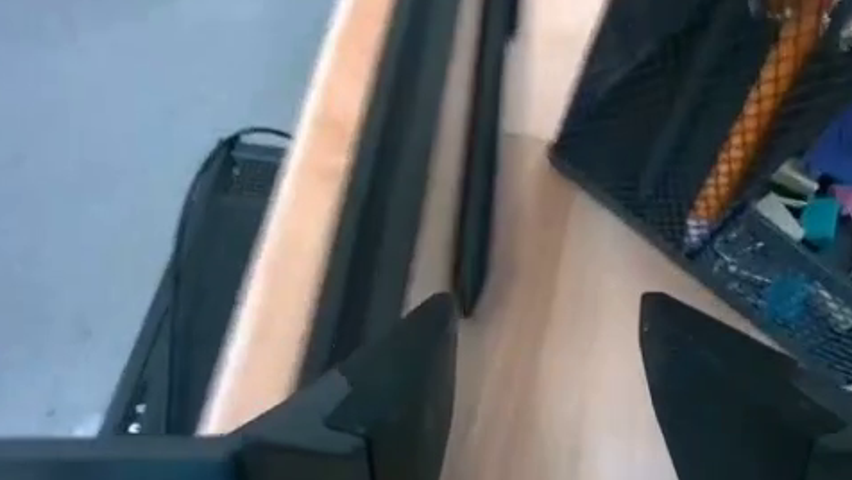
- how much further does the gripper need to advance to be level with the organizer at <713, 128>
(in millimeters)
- 46mm more.
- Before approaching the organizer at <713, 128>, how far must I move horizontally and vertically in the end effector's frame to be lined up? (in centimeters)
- It's 4.3cm right and 2.8cm up.
